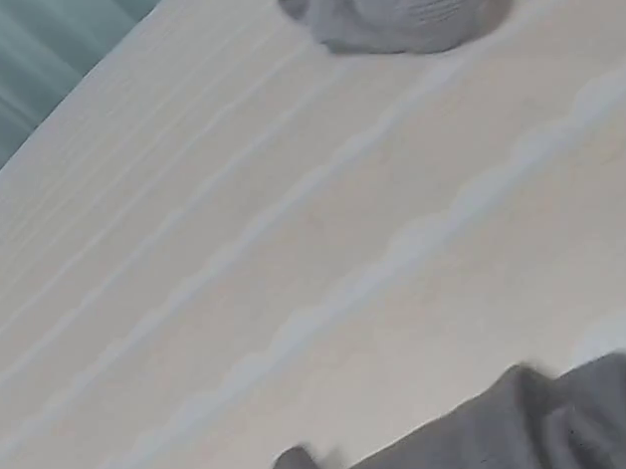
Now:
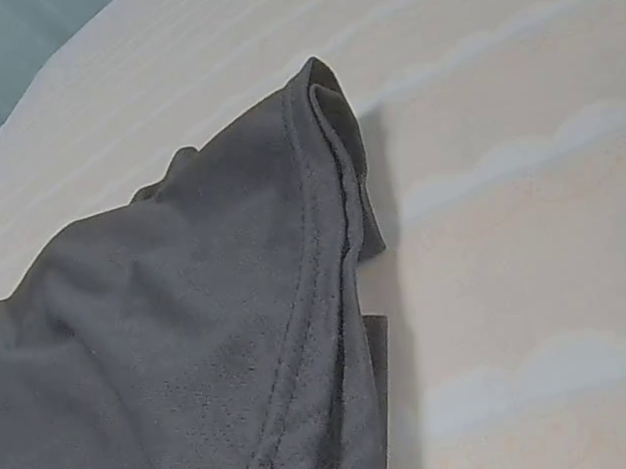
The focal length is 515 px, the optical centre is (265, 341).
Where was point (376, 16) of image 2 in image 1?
[530, 157]
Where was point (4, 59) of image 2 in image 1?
out of view
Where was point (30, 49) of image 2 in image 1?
out of view
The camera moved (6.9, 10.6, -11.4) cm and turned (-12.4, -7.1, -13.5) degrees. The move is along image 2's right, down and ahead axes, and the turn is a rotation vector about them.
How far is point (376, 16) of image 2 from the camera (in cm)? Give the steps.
Same point in image 1: (530, 157)
Lens distortion: too large to triangulate
Depth ~ 25.1 cm
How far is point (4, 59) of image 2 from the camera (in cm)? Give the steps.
Same point in image 1: out of view, so can't triangulate
Depth ~ 171.5 cm
